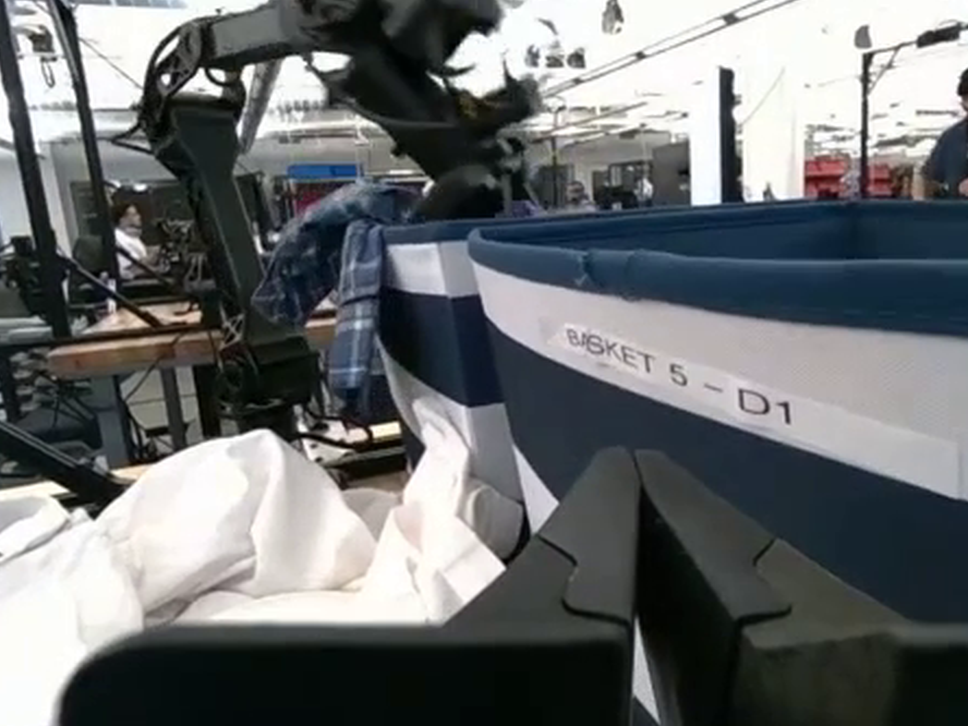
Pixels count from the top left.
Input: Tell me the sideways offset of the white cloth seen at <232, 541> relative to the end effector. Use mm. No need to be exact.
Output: left: 204 mm
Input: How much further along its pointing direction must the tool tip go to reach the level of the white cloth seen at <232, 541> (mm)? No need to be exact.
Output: roughly 252 mm
